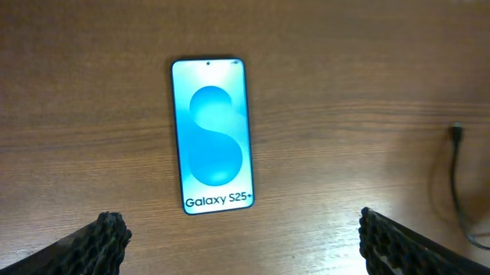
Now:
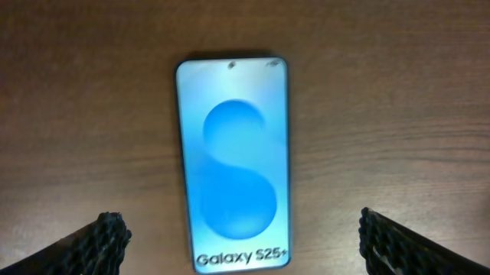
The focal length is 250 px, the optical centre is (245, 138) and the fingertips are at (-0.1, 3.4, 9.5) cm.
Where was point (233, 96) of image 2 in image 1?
[209, 84]
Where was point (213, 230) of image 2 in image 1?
[197, 179]
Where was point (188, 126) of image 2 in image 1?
[180, 104]
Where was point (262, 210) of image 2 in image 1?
[231, 164]
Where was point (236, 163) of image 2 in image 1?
[214, 130]
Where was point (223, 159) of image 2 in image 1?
[204, 127]
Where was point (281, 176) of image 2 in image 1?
[244, 140]
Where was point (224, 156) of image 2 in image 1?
[205, 125]
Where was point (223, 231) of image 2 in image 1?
[204, 180]
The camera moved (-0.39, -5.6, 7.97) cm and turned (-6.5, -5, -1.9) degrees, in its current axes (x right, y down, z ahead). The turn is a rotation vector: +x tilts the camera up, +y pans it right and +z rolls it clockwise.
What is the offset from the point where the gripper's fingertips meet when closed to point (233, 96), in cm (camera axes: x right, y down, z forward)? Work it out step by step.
In image 1: (209, 84)
Lens distortion: small
Corrected for the turn = (209, 84) rotated by (6.5, 5, 1.9) degrees = (233, 53)
Disparity in y = 53 - 96 = -43 px
Pixels from centre = 53 - 138 = -85 px
Depth = (focal length × move down - pixels from centre × move ahead) / disparity = (250 × (-5.6) - (-85) × 7.97) / (-43) = (-1400 - (-677.45)) / (-43) = -722.55 / (-43) = 16.8 cm
Right of the camera = (x - centre x) × depth / focal length = (233 - 245) × 16.8 / 250 = -0.8 cm
Down from the camera = (y - centre y) × depth / focal length = (96 - 138) × 16.8 / 250 = -2.8 cm
Offset = (right, down, depth) - fingertips = (-0.8, -2.8, 16.8) - (-0.1, 3.4, 9.5) = (-0.7, -6.2, 7.3) cm
Between the fingers? no
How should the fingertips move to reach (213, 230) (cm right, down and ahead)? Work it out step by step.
In image 1: (197, 179)
Lens distortion: small
Corrected for the turn = (197, 179) rotated by (6.5, 5, 1.9) degrees = (219, 149)
Disparity in y = 149 - 230 = -81 px
Pixels from centre = 149 - 138 = 11 px
Depth = (focal length × move down - pixels from centre × move ahead) / disparity = (250 × (-5.6) - 11 × 7.97) / (-81) = (-1400 - 87.67) / (-81) = -1487.67 / (-81) = 18.4 cm
Right of the camera = (x - centre x) × depth / focal length = (213 - 245) × 18.4 / 250 = -2.4 cm
Down from the camera = (y - centre y) × depth / focal length = (230 - 138) × 18.4 / 250 = 6.8 cm
Offset = (right, down, depth) - fingertips = (-2.4, 6.8, 18.4) - (-0.1, 3.4, 9.5) = (-2.3, 3.4, 8.9) cm
Between the fingers? no
